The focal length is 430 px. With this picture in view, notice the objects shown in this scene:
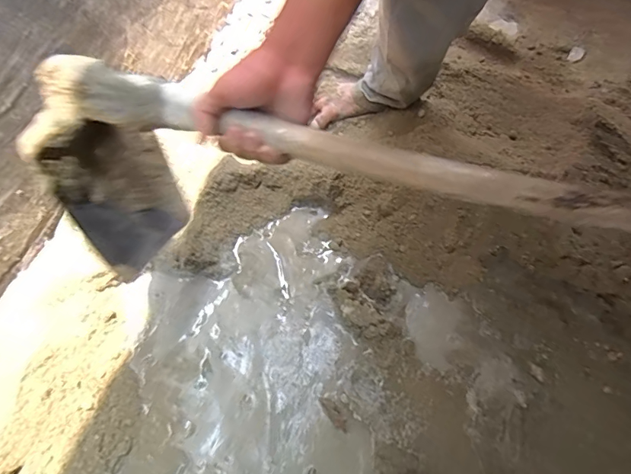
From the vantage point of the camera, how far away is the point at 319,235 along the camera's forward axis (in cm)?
79.1

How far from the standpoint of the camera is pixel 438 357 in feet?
2.25

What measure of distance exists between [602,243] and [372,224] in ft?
1.23

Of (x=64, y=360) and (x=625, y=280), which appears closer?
(x=625, y=280)

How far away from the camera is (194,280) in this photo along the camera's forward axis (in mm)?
772

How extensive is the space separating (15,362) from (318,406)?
52.2 centimetres

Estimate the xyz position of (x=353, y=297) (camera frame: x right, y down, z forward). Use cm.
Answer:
(6.7, 9.9, 73.0)

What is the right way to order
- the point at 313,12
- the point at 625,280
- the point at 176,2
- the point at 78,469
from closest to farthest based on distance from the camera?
the point at 313,12
the point at 625,280
the point at 78,469
the point at 176,2

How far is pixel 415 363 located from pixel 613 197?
1.457ft

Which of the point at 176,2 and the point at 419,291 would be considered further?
the point at 176,2

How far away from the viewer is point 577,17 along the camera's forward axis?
3.504ft

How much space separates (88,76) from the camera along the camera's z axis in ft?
1.50

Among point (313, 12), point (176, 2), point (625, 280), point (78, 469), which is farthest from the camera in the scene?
point (176, 2)

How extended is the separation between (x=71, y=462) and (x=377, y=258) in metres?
0.54

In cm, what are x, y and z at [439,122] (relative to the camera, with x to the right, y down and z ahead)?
(25.6, -23.6, 83.7)

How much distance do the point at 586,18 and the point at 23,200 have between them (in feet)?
4.54

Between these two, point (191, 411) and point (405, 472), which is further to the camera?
point (191, 411)

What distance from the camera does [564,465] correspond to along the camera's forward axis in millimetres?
615

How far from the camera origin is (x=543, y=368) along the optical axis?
2.145ft

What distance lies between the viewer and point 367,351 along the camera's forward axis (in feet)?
2.30

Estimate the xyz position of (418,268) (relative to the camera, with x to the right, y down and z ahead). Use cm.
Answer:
(17.9, 5.2, 72.9)

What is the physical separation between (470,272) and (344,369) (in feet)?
0.86

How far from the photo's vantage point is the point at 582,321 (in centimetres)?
66.2
